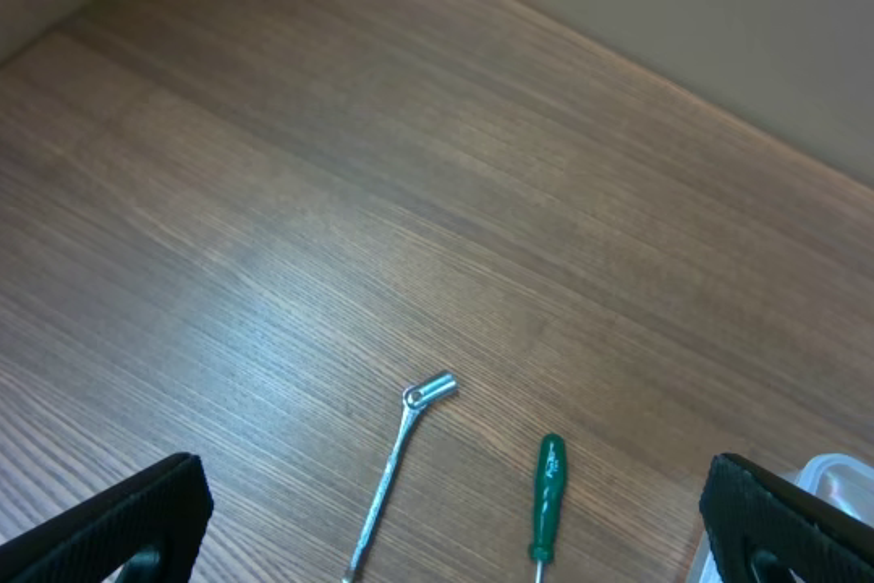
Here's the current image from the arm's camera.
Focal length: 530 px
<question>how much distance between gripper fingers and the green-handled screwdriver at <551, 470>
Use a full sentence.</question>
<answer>The gap between the jaw tips and the green-handled screwdriver at <551, 470> is about 10.0 inches.</answer>
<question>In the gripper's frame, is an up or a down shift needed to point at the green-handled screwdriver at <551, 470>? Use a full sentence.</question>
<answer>For pointing at the green-handled screwdriver at <551, 470>, the required vertical shift in the end effector's frame is down.</answer>
